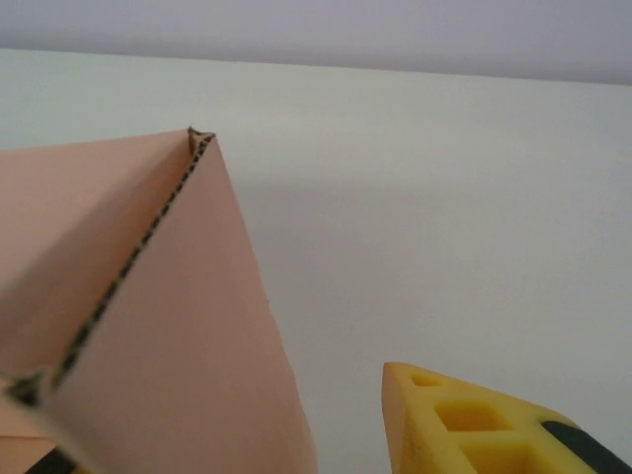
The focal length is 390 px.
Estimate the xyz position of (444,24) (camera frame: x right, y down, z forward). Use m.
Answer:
(0.127, -0.213, 0.383)

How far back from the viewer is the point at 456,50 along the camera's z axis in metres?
0.40

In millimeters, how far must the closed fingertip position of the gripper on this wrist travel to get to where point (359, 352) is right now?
159

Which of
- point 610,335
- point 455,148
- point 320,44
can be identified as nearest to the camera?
point 610,335

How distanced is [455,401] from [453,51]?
16.35 inches

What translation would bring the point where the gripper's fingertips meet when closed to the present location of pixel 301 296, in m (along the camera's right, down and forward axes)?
(-0.012, 0.006, 0.175)

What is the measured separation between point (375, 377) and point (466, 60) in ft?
1.13

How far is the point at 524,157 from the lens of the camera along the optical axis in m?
0.35

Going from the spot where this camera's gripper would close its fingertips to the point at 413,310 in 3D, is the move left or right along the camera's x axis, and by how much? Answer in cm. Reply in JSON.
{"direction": "right", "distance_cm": 6.4}

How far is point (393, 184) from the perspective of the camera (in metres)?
0.33

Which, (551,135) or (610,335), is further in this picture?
(551,135)

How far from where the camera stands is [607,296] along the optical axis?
0.27m

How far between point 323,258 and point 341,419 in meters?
0.11

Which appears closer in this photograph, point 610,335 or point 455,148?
point 610,335

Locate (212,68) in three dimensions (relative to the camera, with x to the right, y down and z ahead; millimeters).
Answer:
(-117, -187, 427)

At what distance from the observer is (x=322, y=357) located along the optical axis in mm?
243

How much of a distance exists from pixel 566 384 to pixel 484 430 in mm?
210

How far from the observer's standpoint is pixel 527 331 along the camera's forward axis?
25.4 centimetres

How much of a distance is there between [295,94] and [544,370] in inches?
12.89

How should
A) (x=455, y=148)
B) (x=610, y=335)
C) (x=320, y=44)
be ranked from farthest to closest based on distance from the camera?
(x=320, y=44) > (x=455, y=148) > (x=610, y=335)

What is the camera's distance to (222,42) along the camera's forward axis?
0.44m

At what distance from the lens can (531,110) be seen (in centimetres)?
38.8

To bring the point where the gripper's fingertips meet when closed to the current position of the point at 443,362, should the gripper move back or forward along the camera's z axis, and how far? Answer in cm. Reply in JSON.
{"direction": "forward", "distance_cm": 14.8}

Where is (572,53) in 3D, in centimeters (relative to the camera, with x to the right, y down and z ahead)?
(25.8, -18.6, 38.8)

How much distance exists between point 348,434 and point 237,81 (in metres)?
0.36

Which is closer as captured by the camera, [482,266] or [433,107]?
[482,266]

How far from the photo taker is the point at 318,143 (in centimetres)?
35.8
